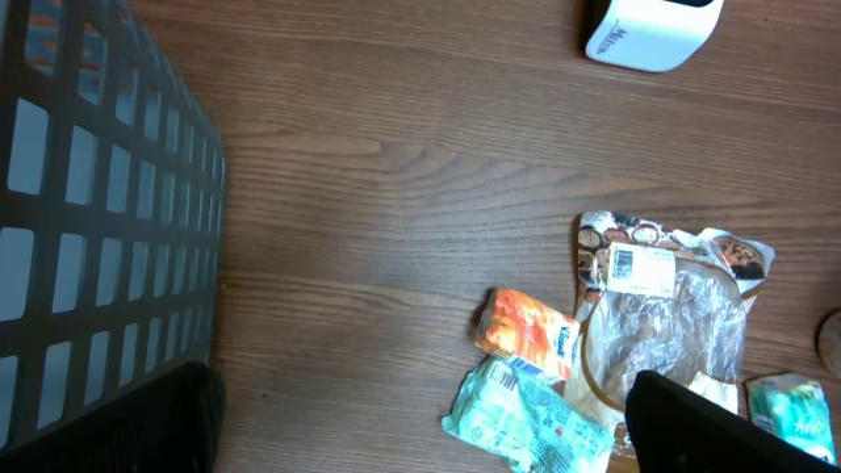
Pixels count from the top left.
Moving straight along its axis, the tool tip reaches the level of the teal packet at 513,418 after 16.8 cm.
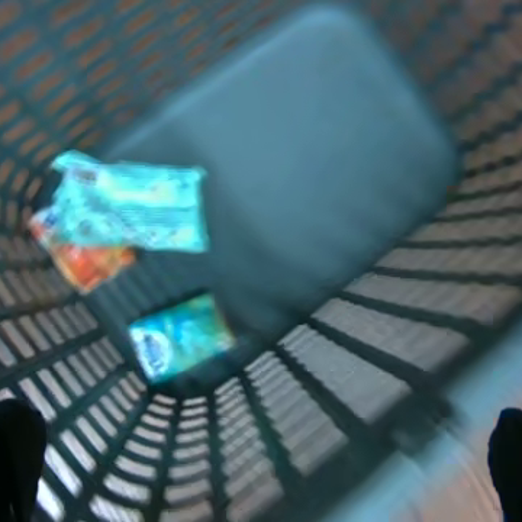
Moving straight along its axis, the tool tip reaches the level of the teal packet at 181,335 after 24.6 cm.
